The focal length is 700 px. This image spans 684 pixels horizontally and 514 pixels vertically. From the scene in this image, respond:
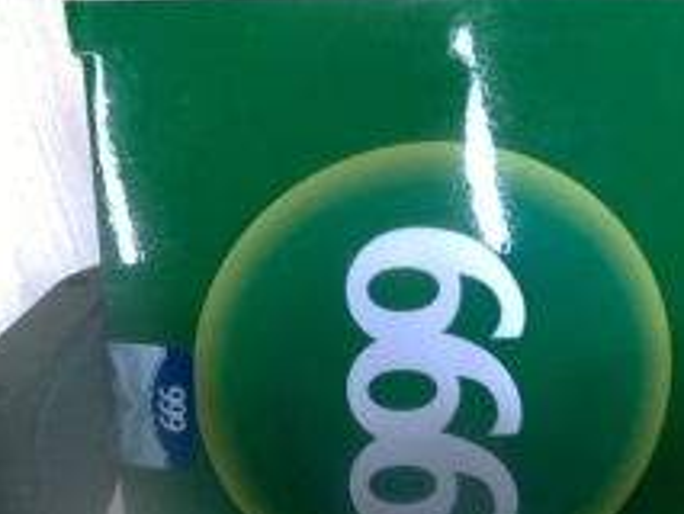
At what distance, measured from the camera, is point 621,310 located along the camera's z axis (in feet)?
0.248

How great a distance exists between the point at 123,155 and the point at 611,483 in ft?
0.217

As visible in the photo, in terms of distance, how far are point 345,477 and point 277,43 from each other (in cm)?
4.9

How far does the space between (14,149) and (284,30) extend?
0.134 metres

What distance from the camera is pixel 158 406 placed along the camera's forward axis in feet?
0.267

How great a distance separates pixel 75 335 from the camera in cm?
7.6

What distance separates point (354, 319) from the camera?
77mm

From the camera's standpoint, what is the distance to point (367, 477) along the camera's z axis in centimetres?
8.0

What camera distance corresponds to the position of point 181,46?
0.073 meters

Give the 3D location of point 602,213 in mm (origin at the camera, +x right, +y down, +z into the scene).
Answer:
(28, -5, 74)

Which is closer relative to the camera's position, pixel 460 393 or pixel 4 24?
pixel 460 393

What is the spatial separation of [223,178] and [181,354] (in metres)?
0.021

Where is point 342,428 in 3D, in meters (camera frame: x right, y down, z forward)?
(0.000, 0.019, 0.079)

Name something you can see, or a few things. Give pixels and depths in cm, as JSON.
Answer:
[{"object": "box", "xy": [431, 191], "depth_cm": 7.4}]

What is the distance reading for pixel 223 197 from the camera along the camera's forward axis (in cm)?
7.6

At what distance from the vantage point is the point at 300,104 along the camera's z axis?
73 mm

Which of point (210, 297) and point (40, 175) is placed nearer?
point (210, 297)
